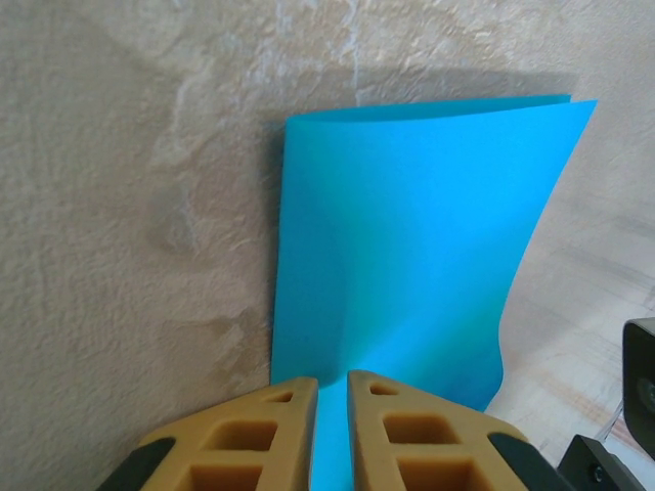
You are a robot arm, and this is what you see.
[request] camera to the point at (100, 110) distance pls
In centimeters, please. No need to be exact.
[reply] 5cm
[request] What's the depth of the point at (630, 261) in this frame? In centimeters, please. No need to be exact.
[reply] 24cm
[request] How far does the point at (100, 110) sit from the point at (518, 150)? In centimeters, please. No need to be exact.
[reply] 10cm
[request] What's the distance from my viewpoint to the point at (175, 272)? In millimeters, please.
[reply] 60mm
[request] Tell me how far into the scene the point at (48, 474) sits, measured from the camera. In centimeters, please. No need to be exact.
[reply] 6cm
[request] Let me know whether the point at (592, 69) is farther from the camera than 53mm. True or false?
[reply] true
